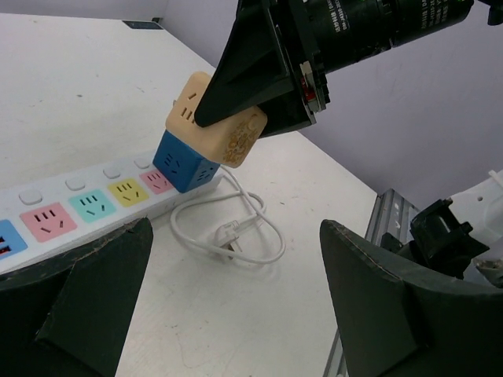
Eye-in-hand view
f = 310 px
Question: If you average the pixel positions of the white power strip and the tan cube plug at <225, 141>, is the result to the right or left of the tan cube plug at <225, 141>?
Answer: left

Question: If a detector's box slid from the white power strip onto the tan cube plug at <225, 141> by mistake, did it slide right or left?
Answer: right

